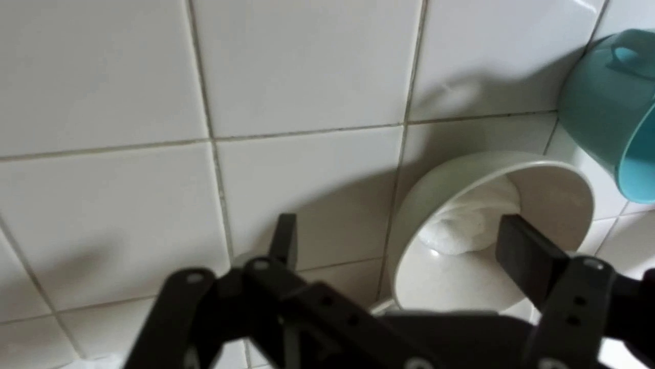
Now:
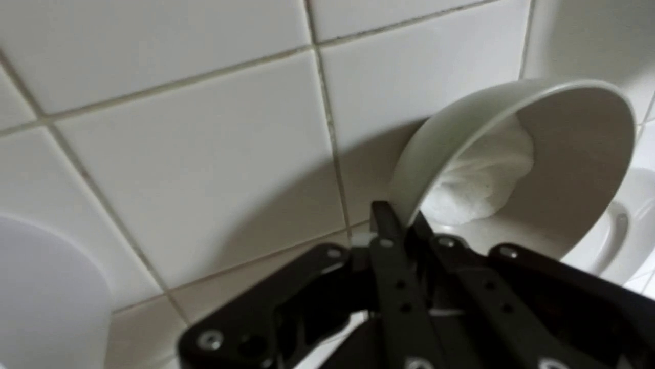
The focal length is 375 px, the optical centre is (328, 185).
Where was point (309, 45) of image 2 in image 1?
[206, 138]
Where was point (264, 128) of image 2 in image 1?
[162, 193]
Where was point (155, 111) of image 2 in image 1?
[63, 168]
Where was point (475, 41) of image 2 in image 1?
[354, 154]
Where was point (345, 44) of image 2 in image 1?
[239, 141]
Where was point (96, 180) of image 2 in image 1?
[2, 213]
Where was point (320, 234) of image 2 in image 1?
hidden
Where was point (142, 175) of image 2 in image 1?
[44, 215]
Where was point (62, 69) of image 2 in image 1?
out of view
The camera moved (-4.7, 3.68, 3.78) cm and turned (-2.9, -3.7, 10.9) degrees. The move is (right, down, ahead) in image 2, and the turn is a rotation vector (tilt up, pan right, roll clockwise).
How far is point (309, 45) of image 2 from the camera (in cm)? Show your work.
Match in image 1: (206, 138)
Lens distortion: small
With the camera's turn undone = (206, 138) rotated by (2.9, 3.7, -10.9) degrees = (223, 141)
Parallax in y = 141 − 45 = 96 px
Pixels from centre = 141 − 185 = -44 px
Depth = (focal length × move down − pixels from centre × move ahead) / parallax = (375 × 3.68 − (-44) × 3.78) / 96 = (1380 − (-166.32)) / 96 = 1546.32 / 96 = 16.1 cm
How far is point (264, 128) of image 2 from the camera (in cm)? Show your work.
Match in image 1: (162, 193)
Lens distortion: small
With the camera's turn undone = (162, 193) rotated by (2.9, 3.7, -10.9) degrees = (193, 202)
Parallax in y = 202 − 128 = 74 px
Pixels from centre = 202 − 185 = 17 px
Depth = (focal length × move down − pixels from centre × move ahead) / parallax = (375 × 3.68 − 17 × 3.78) / 74 = (1380 − 64.26) / 74 = 1315.74 / 74 = 17.8 cm
